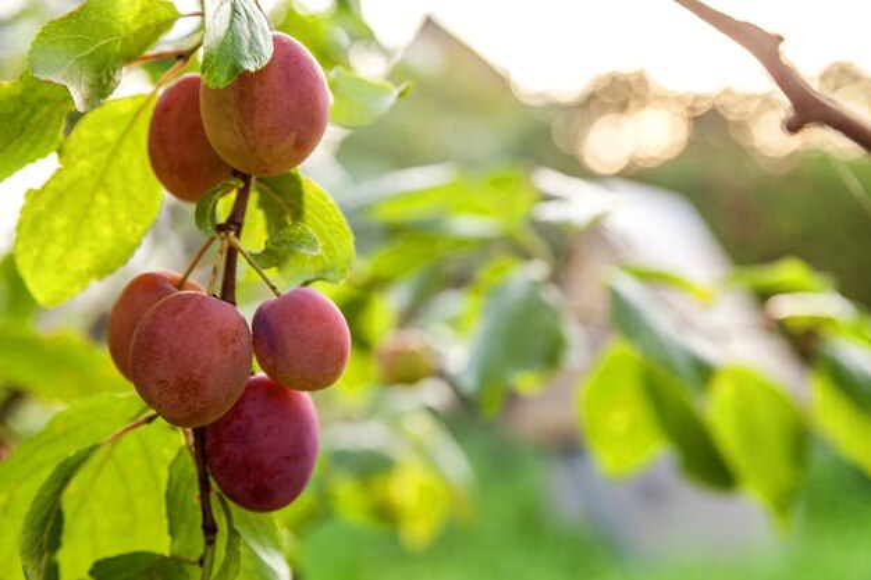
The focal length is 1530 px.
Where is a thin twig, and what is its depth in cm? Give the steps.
Position in the image: (235, 231)
Endpoints: (226, 301), (244, 174)
Span in the image = sqrt((244 - 226)**2 + (301 - 174)**2) = 128 px
True span ~ 3.6 cm
Depth = focal length * true span / span in the image = 1530 * 3.6 / 128 = 43.0 cm
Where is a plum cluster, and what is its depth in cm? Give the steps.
Position in the image: (212, 330)
Endpoints: (241, 505), (274, 34)
Span in the image = sqrt((274 - 241)**2 + (505 - 34)**2) = 472 px
True span ~ 13.3 cm
Depth = focal length * true span / span in the image = 1530 * 13.3 / 472 = 43.1 cm
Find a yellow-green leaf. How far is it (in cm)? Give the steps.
Position in the image: (91, 205)
Endpoints: (41, 302), (146, 96)
Span in the image = sqrt((146 - 41)**2 + (302 - 96)**2) = 231 px
True span ~ 7.6 cm
Depth = focal length * true span / span in the image = 1530 * 7.6 / 231 = 50.3 cm
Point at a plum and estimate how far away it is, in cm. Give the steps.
Position in the image: (269, 111)
Endpoints: (224, 159), (316, 61)
Span in the image = sqrt((316 - 224)**2 + (159 - 61)**2) = 134 px
True span ~ 3.7 cm
Depth = focal length * true span / span in the image = 1530 * 3.7 / 134 = 42.2 cm
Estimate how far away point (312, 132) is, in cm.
42.8
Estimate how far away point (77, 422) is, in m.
0.509
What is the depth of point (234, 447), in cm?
43.9
